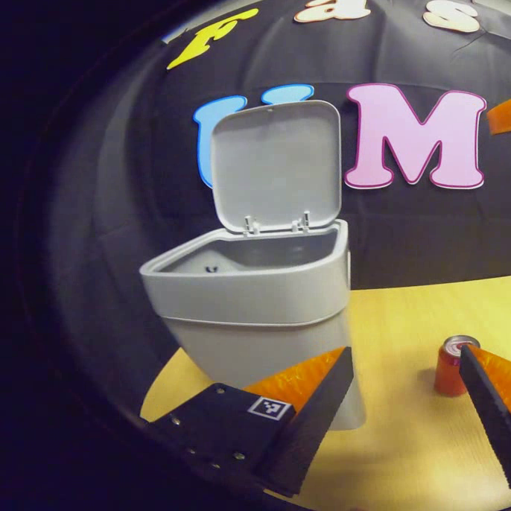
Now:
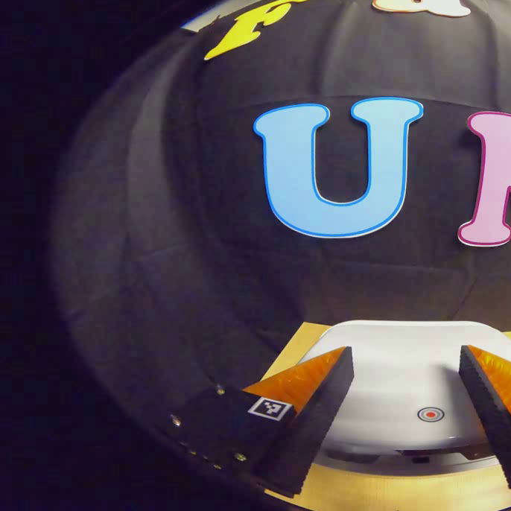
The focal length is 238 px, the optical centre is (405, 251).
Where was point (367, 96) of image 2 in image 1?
[275, 86]
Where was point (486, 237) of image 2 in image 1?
[370, 180]
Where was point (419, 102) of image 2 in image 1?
[311, 85]
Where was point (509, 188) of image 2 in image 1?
[384, 138]
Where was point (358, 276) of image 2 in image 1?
hidden
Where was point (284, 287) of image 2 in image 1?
hidden
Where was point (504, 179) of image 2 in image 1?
[379, 131]
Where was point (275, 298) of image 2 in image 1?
hidden
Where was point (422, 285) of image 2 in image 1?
hidden
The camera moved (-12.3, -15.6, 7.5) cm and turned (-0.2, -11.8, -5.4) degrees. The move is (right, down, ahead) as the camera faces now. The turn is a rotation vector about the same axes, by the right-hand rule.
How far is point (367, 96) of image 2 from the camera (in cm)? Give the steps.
Match in image 1: (275, 86)
Lens distortion: too large to triangulate
Estimated depth ≈ 34.8 cm
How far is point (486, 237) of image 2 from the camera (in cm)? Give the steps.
Match in image 1: (370, 180)
Lens distortion: too large to triangulate
Estimated depth ≈ 47.8 cm
